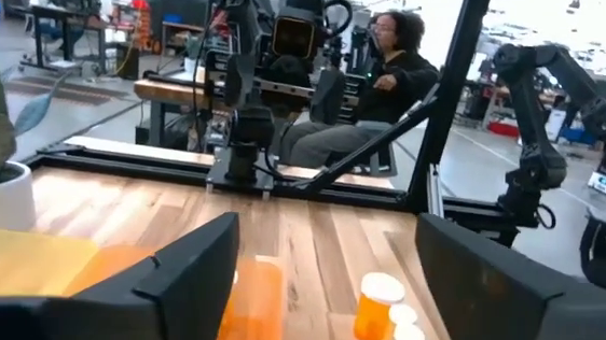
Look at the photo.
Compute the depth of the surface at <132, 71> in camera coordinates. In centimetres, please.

Depth: 434.7 cm.

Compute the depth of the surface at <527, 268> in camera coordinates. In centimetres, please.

Depth: 7.0 cm.

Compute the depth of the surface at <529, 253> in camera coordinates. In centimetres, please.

Depth: 252.4 cm.

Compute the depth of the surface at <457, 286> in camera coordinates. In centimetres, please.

Depth: 8.4 cm.

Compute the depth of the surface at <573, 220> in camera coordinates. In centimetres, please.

Depth: 325.9 cm.

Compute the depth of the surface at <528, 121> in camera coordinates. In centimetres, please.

Depth: 73.3 cm.

